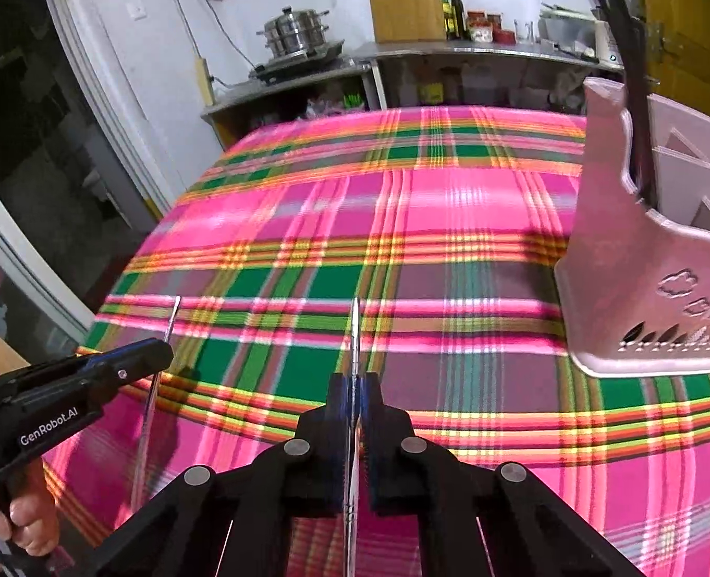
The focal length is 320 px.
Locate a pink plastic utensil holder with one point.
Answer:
[653, 287]

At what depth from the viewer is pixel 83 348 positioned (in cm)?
26.7

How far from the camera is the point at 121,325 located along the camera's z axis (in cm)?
27.5

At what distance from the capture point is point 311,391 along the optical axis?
18.9 cm

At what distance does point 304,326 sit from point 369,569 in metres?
0.163

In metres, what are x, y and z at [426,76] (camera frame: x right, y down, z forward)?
(0.319, -0.941, 1.176)

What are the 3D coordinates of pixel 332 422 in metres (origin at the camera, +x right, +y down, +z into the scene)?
(-0.007, 0.040, 0.089)

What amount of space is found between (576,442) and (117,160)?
2.015m

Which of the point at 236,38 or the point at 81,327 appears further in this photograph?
the point at 236,38

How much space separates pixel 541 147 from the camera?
0.322 meters

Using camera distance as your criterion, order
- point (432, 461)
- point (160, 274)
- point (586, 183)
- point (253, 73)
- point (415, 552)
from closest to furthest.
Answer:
1. point (432, 461)
2. point (415, 552)
3. point (586, 183)
4. point (160, 274)
5. point (253, 73)

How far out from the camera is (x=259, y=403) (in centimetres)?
19.1

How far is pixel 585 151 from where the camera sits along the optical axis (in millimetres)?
136

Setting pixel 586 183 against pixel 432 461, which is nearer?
pixel 432 461

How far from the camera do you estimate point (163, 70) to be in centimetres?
86.9

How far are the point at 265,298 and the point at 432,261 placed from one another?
13.3cm

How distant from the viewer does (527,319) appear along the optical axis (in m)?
0.184

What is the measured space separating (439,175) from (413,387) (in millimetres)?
225
